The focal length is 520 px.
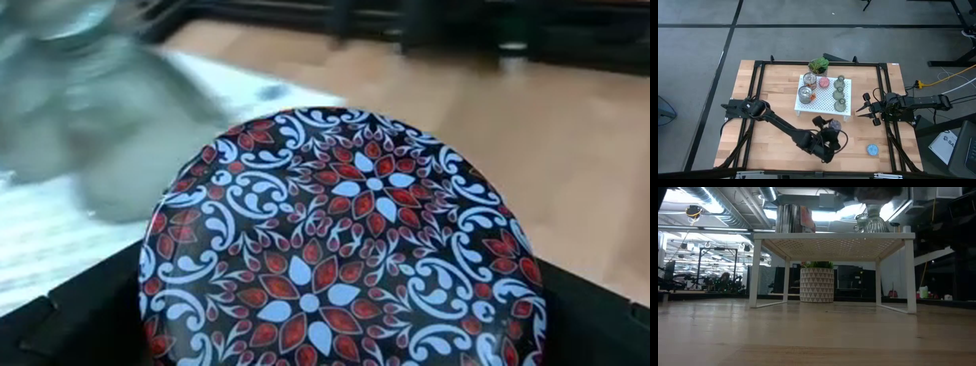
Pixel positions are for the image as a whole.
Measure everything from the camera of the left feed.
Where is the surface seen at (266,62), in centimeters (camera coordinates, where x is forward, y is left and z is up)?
(54.3, 6.3, 12.9)

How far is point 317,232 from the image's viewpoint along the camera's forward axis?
0.253 ft

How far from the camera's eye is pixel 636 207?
0.332m

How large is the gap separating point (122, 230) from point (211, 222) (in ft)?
0.390

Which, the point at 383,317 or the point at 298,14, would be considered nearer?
the point at 383,317

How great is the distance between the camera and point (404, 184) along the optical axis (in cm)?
8.5

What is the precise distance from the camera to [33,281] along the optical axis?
0.564 ft

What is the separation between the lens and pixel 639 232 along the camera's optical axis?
319 millimetres

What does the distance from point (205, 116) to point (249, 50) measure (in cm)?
40.6

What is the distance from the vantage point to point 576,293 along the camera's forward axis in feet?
0.271

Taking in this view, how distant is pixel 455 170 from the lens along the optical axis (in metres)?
0.088

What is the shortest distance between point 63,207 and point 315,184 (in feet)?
0.508

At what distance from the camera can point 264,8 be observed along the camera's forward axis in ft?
1.994

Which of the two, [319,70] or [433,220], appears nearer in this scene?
[433,220]

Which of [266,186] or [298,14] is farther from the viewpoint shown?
[298,14]

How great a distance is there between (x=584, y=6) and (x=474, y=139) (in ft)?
0.527

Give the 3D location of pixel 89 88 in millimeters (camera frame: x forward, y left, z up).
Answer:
(166, 80, 32)
